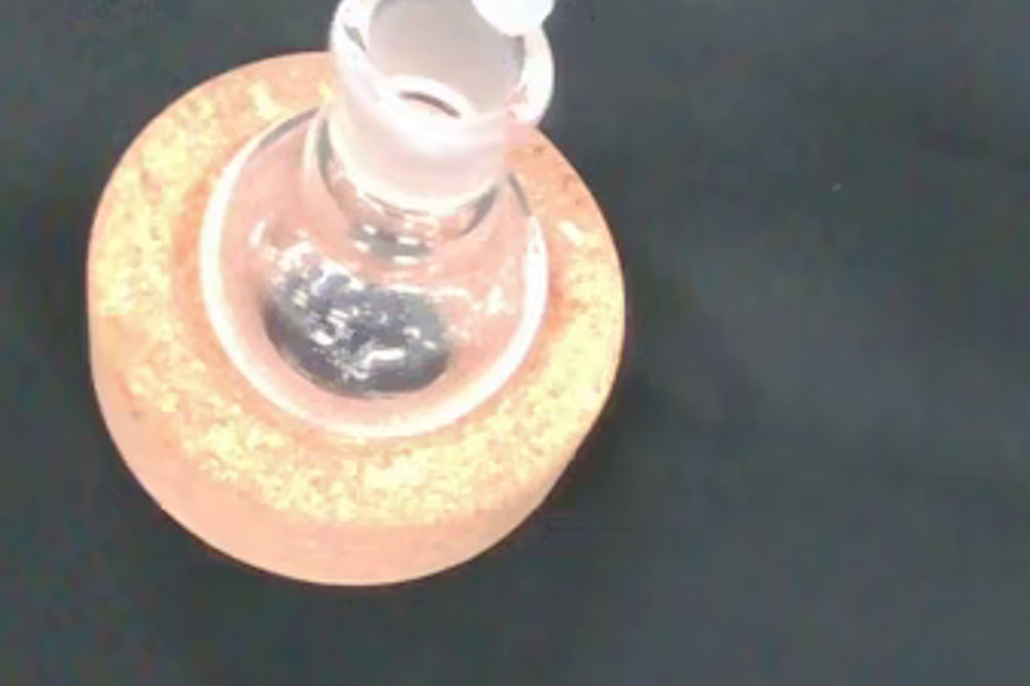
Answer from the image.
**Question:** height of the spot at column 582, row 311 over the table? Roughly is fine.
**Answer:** About 3 cm

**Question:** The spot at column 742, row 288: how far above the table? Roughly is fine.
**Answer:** About 0 cm

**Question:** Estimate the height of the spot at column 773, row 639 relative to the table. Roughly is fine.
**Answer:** About 0 cm

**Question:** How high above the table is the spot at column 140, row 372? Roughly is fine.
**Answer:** About 3 cm

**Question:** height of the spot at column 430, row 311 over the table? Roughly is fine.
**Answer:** About 4 cm

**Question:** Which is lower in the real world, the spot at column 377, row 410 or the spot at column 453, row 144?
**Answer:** The spot at column 377, row 410

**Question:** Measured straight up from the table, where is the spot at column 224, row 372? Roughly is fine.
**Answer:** About 3 cm

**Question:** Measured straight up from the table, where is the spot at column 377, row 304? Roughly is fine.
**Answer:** About 4 cm

